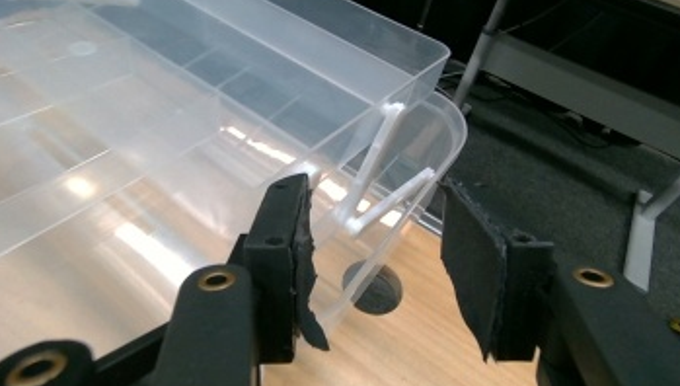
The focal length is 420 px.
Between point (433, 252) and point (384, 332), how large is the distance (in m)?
0.09

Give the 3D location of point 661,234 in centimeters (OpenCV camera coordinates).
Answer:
(110.1, 14.3, 143.8)

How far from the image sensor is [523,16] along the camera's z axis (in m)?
1.55

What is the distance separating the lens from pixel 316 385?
0.28 metres

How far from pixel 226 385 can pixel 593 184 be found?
180.1 centimetres

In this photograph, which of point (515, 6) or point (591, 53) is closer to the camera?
point (515, 6)

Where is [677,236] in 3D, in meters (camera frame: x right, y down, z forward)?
(1.157, 0.150, 1.441)

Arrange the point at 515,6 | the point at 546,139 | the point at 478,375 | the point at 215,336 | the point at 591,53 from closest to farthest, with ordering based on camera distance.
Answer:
the point at 215,336 → the point at 478,375 → the point at 515,6 → the point at 591,53 → the point at 546,139

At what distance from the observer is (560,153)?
1.67 metres

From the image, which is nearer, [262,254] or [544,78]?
[262,254]

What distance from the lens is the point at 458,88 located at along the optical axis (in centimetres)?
155.6

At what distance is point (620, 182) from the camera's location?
1606 millimetres

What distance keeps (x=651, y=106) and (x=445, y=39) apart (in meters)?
0.92

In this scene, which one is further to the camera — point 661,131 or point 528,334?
point 661,131

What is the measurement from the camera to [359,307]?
13.00 inches

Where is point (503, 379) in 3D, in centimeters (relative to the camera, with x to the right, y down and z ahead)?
(11.9, 13.6, 31.1)

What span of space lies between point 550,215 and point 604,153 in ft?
1.79

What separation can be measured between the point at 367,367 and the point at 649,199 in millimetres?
1526

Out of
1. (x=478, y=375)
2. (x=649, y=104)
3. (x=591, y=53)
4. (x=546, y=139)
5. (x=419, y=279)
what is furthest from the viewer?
(x=546, y=139)

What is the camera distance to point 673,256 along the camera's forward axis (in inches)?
54.15

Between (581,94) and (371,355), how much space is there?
1406 mm

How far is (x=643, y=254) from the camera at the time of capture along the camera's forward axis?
4.294 feet

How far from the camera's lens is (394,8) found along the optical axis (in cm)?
195.7
